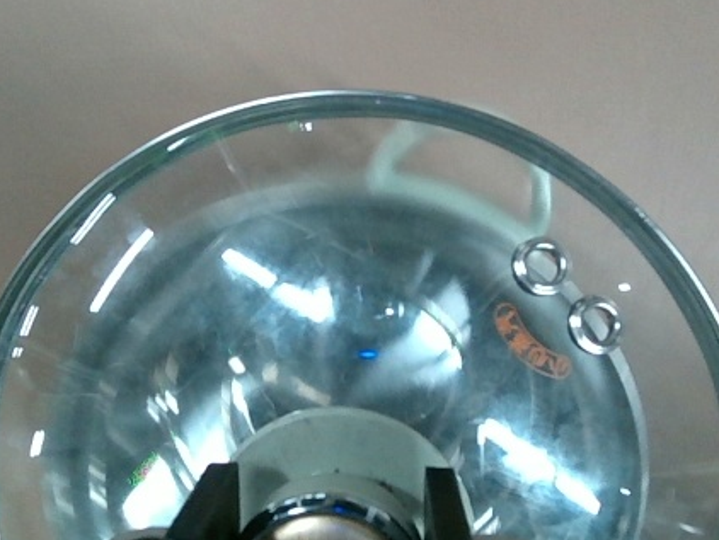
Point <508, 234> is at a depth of 238 mm.
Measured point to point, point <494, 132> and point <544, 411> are 100 mm apart.
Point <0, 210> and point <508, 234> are 293 mm apart.
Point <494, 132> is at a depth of 214 mm.
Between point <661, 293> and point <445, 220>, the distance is 175 mm.
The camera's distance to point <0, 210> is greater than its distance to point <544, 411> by 144 mm.
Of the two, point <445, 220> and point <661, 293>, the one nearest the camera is point <445, 220>.
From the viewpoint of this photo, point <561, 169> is 219 mm away.
